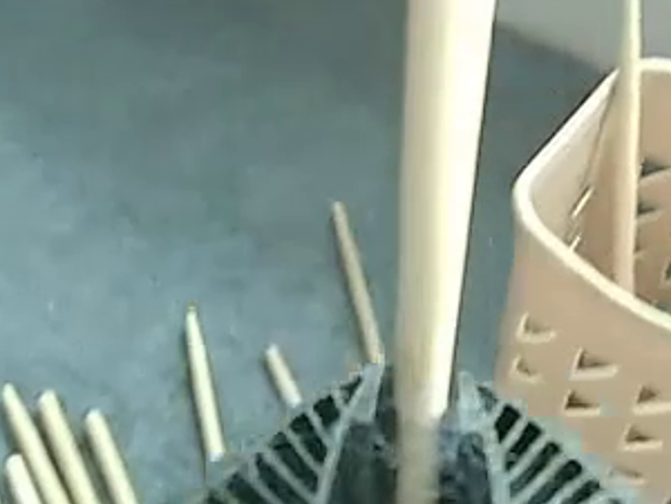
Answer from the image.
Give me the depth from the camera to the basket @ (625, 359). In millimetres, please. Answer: Its depth is about 216 mm.
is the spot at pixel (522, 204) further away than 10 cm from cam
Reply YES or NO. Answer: YES
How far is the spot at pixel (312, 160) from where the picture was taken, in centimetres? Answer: Somewhere near 46.2 cm.
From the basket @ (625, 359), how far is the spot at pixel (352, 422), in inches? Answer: Best guess: 4.6 in.
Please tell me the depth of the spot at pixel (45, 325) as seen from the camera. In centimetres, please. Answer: Depth: 39.7 cm.
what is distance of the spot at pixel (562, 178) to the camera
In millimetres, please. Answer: About 236 mm.
